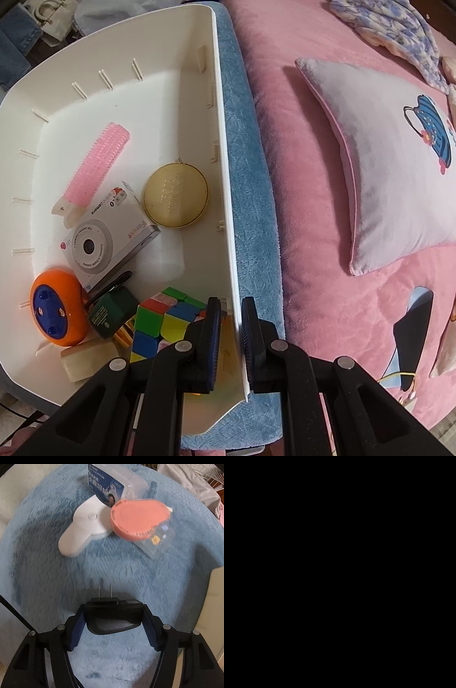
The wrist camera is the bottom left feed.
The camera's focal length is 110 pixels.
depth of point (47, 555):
119 mm
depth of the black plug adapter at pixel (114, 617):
97 mm
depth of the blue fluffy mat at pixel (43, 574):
117 mm
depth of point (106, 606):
97 mm
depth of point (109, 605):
98 mm
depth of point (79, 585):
121 mm
